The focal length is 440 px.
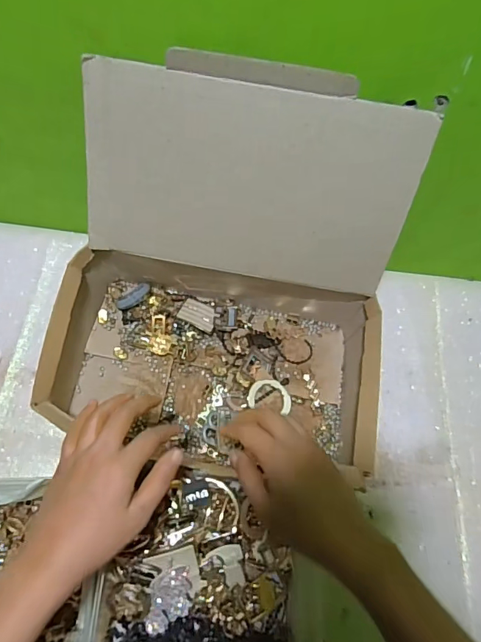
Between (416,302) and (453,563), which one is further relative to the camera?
(416,302)

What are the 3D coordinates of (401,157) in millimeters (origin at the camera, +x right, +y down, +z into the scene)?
(142, -145, 388)

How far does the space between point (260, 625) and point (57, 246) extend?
49.9 centimetres

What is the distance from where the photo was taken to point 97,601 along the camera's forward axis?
39.4cm

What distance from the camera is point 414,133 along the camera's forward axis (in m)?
0.375

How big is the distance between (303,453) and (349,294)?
22.3 cm

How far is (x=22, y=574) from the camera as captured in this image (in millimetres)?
286

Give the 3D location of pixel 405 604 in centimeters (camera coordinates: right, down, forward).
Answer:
(10.5, 18.0, 29.8)

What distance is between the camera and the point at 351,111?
1.224ft

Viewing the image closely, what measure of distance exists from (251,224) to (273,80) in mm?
137

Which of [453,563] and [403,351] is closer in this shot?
[453,563]

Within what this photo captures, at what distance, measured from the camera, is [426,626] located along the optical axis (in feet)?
0.958

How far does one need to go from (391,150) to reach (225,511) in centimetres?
35.3

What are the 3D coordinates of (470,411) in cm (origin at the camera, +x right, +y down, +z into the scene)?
(27.8, 10.8, 55.6)

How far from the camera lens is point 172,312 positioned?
0.554 m

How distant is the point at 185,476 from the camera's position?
16.86 inches

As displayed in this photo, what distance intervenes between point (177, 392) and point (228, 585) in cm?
20.1

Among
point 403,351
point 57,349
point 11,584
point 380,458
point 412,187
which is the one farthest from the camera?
point 403,351

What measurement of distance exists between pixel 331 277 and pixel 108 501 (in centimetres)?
30.3

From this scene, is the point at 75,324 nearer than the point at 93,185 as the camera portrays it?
No

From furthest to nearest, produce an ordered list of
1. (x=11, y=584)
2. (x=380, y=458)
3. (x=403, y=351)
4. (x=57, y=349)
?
(x=403, y=351) > (x=380, y=458) > (x=57, y=349) > (x=11, y=584)

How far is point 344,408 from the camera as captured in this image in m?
0.528

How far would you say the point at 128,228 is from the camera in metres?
0.463
